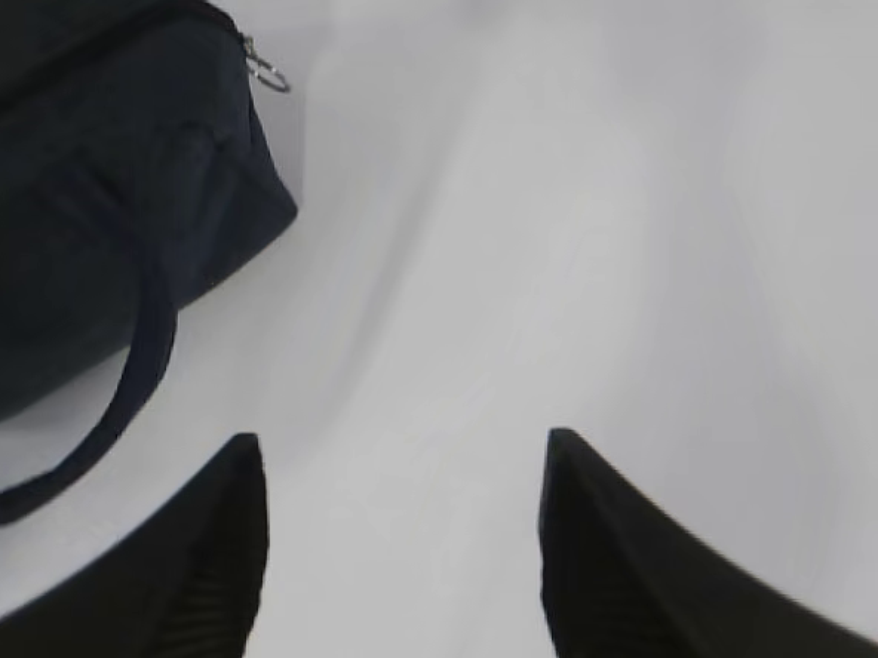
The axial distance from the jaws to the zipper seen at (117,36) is 19.8 centimeters.
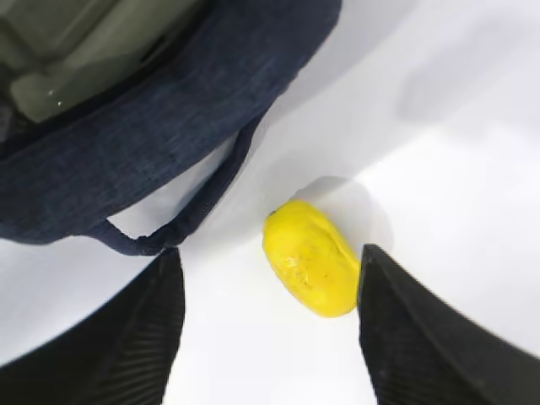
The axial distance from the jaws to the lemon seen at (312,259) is 9.0 centimeters.
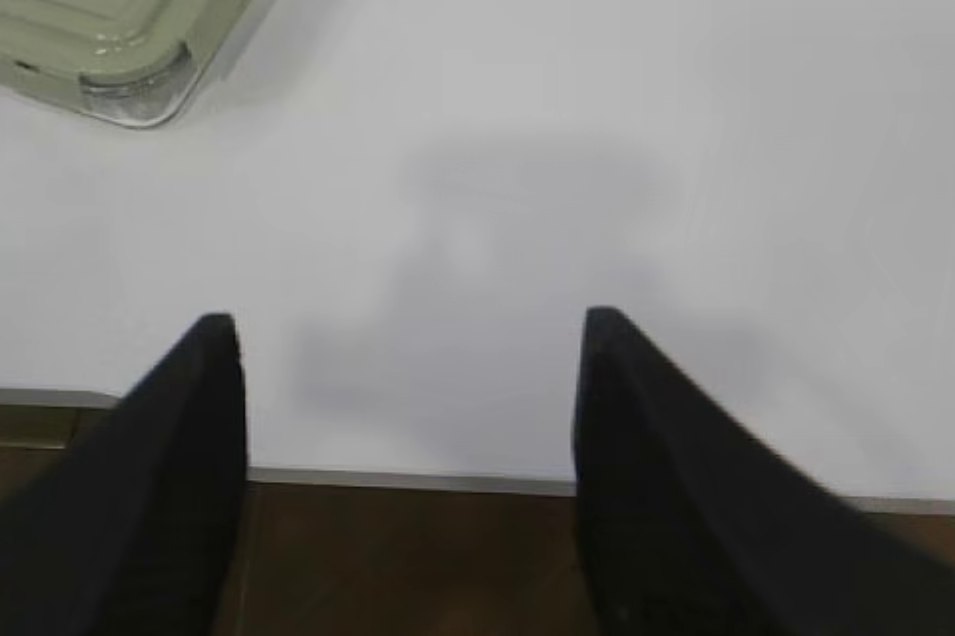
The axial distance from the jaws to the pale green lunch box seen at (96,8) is 26.7 centimeters.
